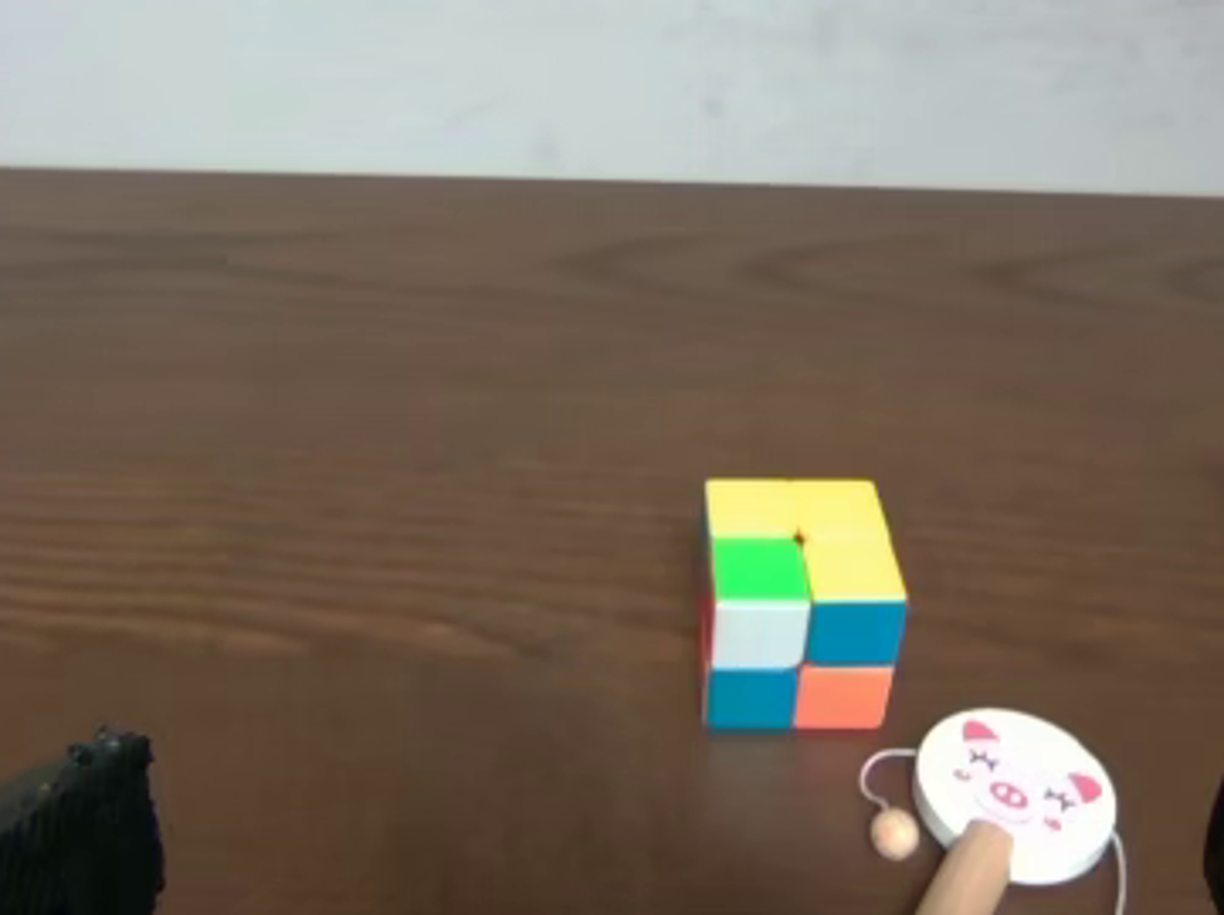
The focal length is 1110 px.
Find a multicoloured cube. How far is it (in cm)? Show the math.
Pixel: (808, 608)
Edge pixels: (803, 482), (803, 726)
Apparent span = 726 − 482 = 244 px
Actual span ≈ 6.7 cm
Distance from the camera = focal length × actual span / apparent span = 1110 × 6.7 / 244 = 30.5 cm
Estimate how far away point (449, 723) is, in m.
0.30
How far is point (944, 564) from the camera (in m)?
0.36
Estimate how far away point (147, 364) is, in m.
0.45
